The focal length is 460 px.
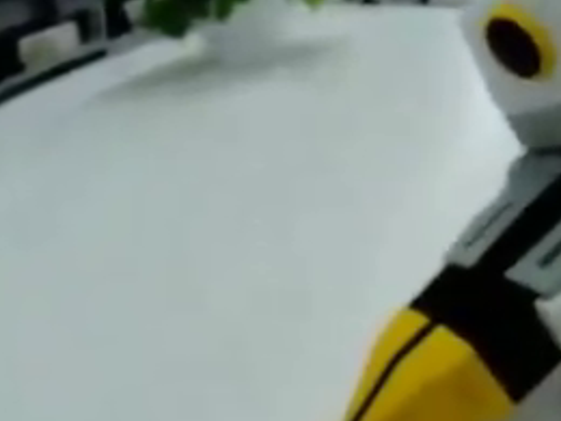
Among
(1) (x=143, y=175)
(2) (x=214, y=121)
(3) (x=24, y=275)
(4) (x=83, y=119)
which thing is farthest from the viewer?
(4) (x=83, y=119)

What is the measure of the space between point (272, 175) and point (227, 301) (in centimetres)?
13.9

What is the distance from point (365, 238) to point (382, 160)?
109 mm

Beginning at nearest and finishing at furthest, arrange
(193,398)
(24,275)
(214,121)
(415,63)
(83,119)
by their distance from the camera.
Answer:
1. (193,398)
2. (24,275)
3. (214,121)
4. (83,119)
5. (415,63)

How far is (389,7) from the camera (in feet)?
4.920

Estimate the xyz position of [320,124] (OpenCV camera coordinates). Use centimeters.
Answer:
(3.7, -8.3, 43.2)

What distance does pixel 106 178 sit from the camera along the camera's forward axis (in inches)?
15.26

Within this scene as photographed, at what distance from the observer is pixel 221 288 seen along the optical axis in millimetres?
234

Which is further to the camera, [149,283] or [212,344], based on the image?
[149,283]

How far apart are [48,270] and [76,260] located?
21 mm

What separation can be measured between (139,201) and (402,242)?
19.6 cm

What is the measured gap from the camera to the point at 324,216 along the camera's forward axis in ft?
0.925

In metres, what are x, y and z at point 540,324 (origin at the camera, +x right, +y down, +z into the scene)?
(0.071, 0.029, 0.108)

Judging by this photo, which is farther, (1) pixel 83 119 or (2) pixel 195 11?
(2) pixel 195 11

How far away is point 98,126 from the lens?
0.542 m

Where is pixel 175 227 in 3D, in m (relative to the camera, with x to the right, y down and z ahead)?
(-0.068, 0.010, 0.293)

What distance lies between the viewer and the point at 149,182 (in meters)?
0.362

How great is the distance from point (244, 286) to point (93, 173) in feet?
0.790

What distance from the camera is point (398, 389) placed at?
118 mm

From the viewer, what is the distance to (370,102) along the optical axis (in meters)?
0.479

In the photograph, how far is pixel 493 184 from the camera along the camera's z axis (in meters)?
0.302

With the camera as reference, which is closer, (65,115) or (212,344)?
(212,344)

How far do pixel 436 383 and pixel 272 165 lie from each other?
0.872ft
